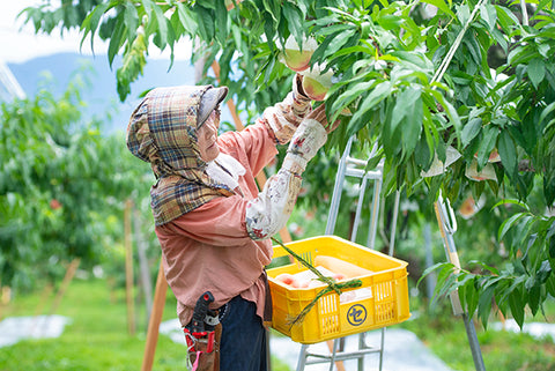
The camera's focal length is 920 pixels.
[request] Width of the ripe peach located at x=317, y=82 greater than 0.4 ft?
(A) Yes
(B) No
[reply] B
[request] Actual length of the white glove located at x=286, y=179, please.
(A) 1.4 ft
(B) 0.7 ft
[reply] A
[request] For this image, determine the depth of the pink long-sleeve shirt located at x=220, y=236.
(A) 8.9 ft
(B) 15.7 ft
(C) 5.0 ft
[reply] A
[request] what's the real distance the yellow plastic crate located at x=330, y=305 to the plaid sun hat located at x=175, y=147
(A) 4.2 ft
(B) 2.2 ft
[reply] B
